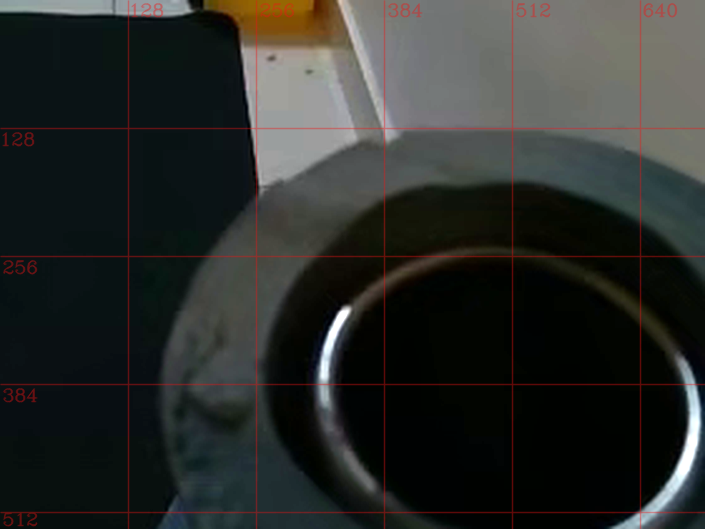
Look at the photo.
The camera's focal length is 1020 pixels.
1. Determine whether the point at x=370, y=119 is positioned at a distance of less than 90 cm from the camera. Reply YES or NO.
NO.
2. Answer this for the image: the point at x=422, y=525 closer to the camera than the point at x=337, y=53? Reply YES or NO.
YES.
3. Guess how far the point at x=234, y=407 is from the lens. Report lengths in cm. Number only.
7.9
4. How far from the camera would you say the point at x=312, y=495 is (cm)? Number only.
7.8
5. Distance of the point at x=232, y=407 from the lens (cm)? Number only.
7.9
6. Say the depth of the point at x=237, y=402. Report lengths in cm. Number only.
7.9
